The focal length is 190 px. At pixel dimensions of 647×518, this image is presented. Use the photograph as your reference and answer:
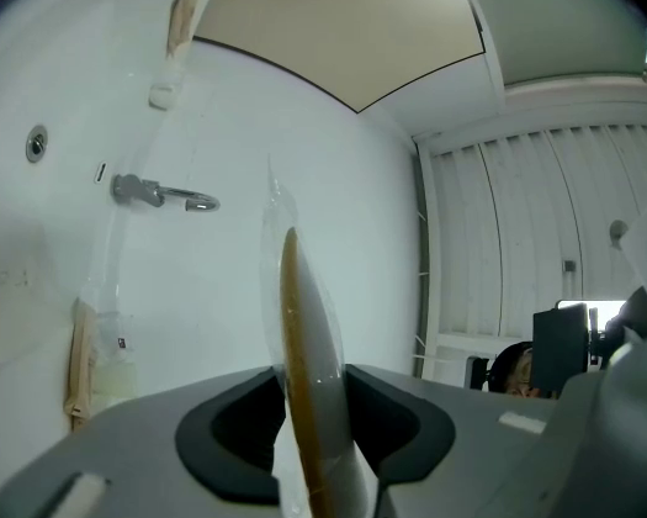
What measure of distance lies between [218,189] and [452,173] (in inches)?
81.31

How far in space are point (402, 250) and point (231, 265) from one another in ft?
3.924

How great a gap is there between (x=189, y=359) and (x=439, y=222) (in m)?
1.991

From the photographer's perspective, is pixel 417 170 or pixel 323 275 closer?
pixel 323 275

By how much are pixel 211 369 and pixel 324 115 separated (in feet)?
4.011

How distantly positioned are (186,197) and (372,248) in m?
0.912

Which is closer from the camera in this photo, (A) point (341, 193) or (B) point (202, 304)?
(B) point (202, 304)

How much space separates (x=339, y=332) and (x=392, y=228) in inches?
32.05

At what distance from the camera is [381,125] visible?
1357mm

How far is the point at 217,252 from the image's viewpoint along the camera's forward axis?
48.9 centimetres

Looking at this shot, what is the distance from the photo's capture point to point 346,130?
3.283 ft

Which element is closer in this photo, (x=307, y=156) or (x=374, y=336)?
(x=307, y=156)

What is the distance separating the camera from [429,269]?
1.549 metres

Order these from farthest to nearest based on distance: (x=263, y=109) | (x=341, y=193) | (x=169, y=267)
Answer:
(x=341, y=193) > (x=263, y=109) > (x=169, y=267)

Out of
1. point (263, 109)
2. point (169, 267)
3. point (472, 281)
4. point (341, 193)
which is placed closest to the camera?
point (169, 267)

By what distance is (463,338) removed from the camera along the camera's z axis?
1.219 m

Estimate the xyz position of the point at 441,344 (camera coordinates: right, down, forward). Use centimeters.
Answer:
(100.8, 70.2, 132.6)

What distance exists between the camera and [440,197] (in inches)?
66.03

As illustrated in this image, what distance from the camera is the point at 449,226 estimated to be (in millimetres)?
1587

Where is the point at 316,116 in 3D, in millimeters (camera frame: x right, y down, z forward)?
(-31, -724, 832)

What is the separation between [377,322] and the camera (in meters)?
1.041

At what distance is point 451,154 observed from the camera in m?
1.627

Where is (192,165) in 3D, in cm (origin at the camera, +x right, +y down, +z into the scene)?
(-37.3, -28.0, 44.8)
